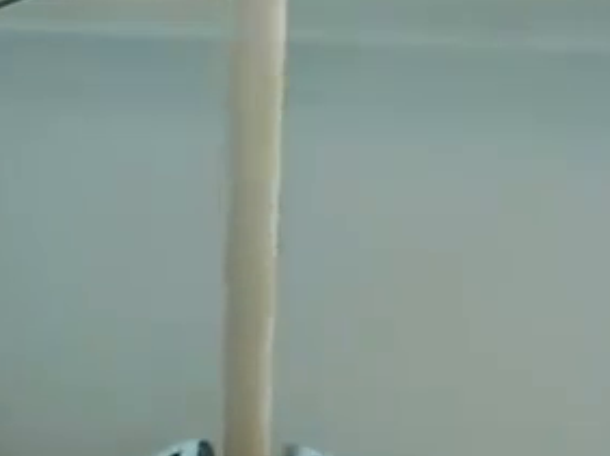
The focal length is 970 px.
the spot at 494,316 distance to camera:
38 centimeters
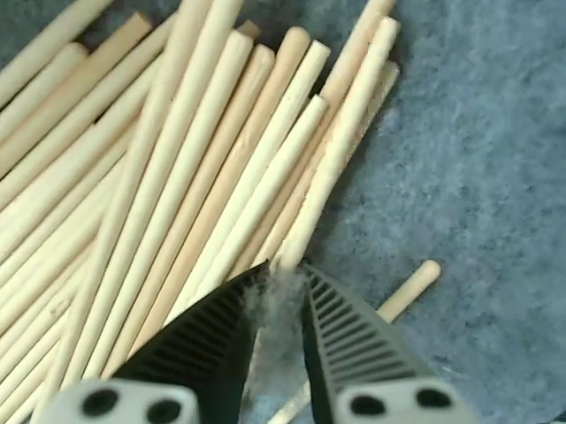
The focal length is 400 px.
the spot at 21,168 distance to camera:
12 centimeters
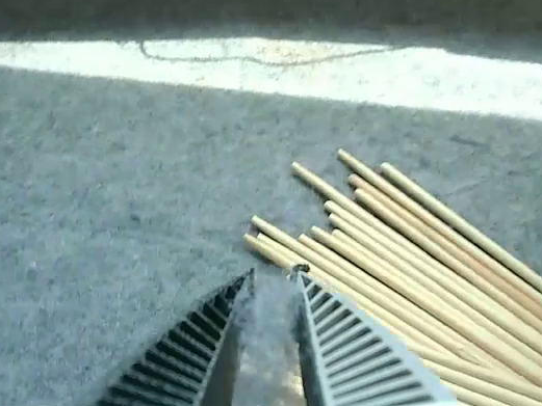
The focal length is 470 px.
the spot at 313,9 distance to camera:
41 centimeters
